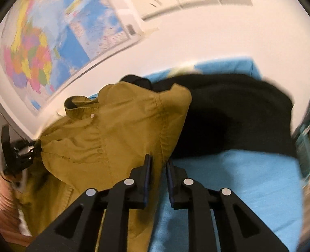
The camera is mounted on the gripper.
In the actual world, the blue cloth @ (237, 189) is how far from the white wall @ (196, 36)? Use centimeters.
29.1
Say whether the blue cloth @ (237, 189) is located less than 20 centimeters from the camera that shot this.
yes
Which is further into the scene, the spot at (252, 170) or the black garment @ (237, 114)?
black garment @ (237, 114)
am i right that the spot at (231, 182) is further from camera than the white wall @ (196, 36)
no
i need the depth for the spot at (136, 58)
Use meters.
0.280
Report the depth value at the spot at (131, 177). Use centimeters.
8.5
